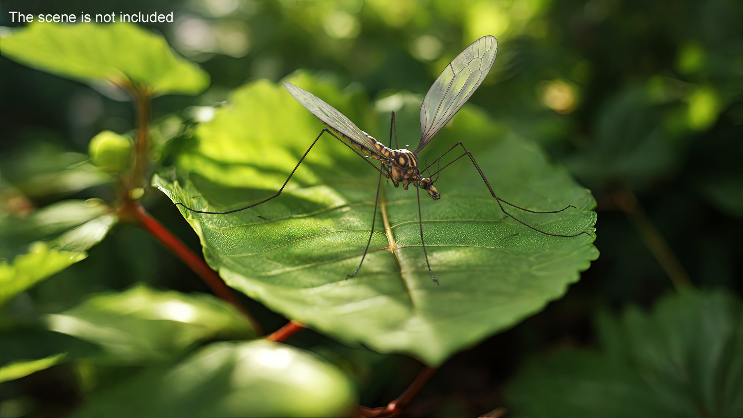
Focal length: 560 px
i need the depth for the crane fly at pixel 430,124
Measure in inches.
3.7 in
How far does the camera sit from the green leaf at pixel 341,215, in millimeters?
78 mm
